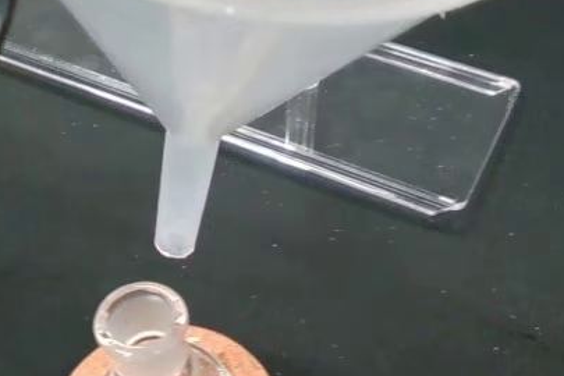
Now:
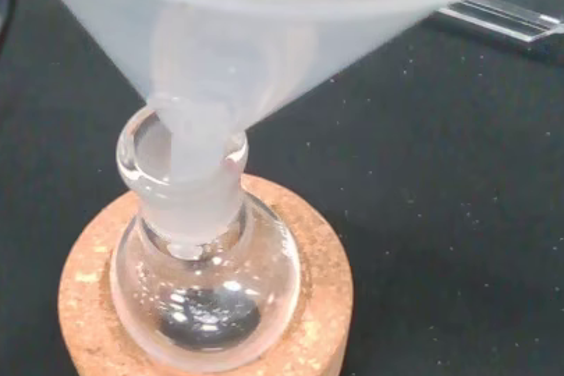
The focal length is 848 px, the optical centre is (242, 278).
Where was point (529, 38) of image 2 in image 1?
[431, 212]
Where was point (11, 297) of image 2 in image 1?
out of view
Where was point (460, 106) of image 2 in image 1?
[375, 268]
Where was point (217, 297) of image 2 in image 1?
out of view
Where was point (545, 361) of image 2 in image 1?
out of view
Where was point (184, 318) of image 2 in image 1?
out of view
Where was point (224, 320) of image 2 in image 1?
out of view
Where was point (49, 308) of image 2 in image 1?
out of view
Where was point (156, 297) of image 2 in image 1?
out of view
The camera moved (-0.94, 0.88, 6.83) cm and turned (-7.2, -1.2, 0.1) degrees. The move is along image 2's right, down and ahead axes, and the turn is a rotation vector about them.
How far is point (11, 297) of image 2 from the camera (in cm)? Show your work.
Match in image 1: out of view, so can't triangulate
Depth by eye ≈ 25.8 cm
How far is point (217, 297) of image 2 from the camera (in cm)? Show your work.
Match in image 1: out of view, so can't triangulate
Depth by eye ≈ 21.0 cm
